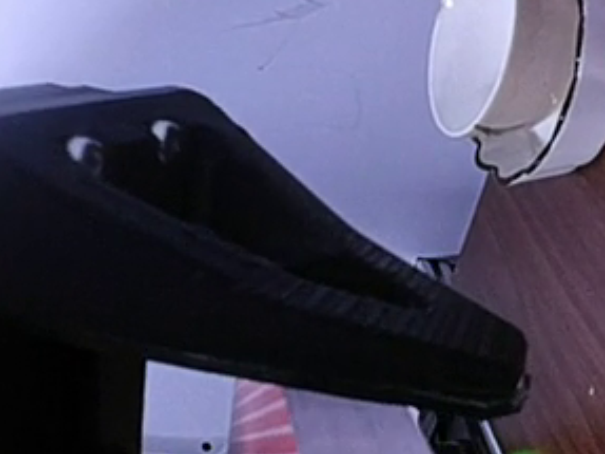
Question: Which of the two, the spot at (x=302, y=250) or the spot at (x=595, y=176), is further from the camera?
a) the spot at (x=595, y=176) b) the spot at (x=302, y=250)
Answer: a

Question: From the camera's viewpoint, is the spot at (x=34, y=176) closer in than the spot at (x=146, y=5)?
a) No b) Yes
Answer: b

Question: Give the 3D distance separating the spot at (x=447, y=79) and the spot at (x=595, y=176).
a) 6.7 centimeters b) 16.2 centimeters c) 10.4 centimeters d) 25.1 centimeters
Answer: c

